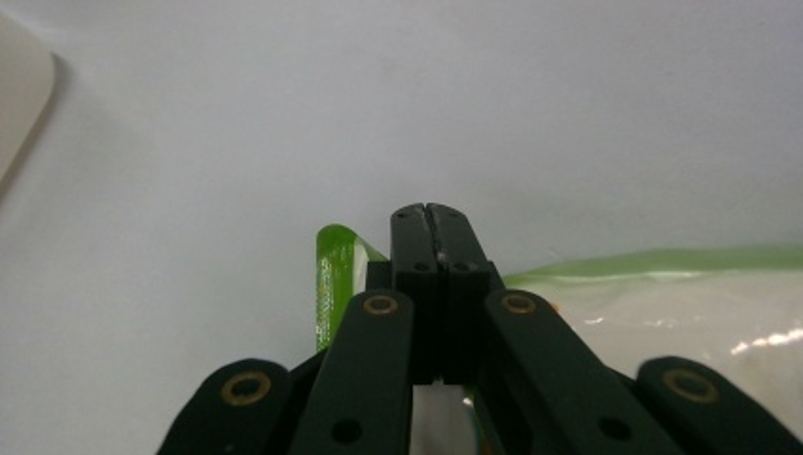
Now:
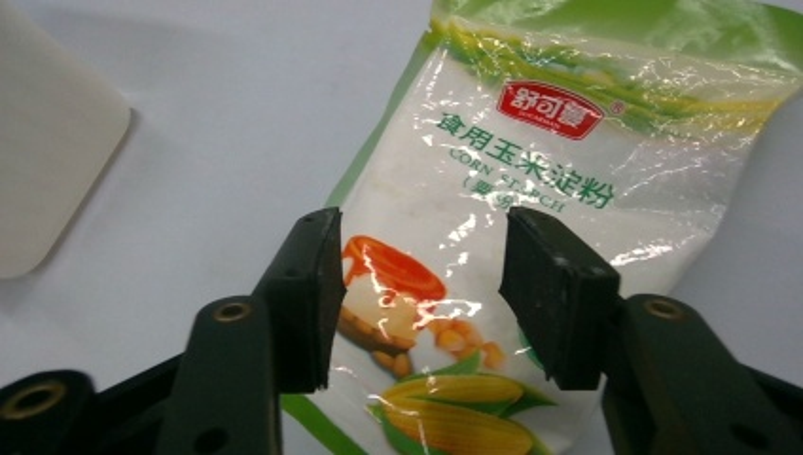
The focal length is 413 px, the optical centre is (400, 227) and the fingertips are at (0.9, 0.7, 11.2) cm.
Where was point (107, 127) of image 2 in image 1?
[20, 80]
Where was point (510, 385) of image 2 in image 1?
out of view
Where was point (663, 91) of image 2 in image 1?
out of view
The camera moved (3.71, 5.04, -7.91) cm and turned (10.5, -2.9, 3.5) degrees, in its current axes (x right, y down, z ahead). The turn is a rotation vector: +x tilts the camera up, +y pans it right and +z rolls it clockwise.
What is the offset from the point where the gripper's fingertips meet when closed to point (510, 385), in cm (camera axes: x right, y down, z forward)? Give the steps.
Match in image 1: out of view, so can't triangulate
Depth by eye ≈ 13.0 cm
Right of the camera = (x - centre x) * depth / focal length = (510 - 400) * 13.0 / 413 = 3.5 cm
Down from the camera = (y - centre y) * depth / focal length = (385 - 227) * 13.0 / 413 = 5.0 cm
From the fingertips = (right, down, depth) - fingertips = (3.5, 5.0, 13.0) - (0.9, 0.7, 11.2) = (2.6, 4.3, 1.8) cm
Is that point where the fingertips would close? no
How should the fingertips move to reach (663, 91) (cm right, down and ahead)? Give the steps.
Match in image 1: out of view, so can't triangulate
Depth by eye ≈ 16.5 cm
Right of the camera = (x - centre x) * depth / focal length = (663 - 400) * 16.5 / 413 = 10.5 cm
Down from the camera = (y - centre y) * depth / focal length = (91 - 227) * 16.5 / 413 = -5.4 cm
From the fingertips = (right, down, depth) - fingertips = (10.5, -5.4, 16.5) - (0.9, 0.7, 11.2) = (9.6, -6.1, 5.3) cm
Is that point where the fingertips would close? no
